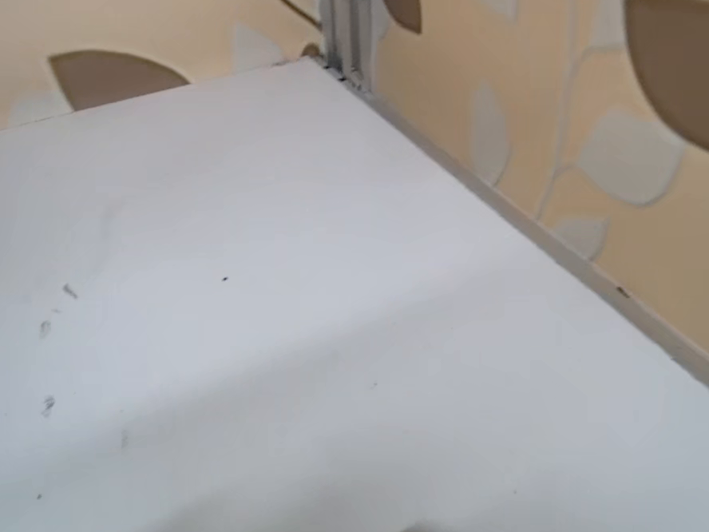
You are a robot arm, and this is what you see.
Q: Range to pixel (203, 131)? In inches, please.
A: Pixel (203, 131) sits about 16.8 in away.
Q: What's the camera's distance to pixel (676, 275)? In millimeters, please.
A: 284 mm or so.
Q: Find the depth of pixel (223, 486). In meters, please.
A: The depth is 0.201 m.
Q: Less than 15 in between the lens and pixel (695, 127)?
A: yes
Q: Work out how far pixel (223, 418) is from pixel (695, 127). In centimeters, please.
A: Looks like 25.8 cm.
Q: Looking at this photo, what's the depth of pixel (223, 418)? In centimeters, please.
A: Its depth is about 22.5 cm.
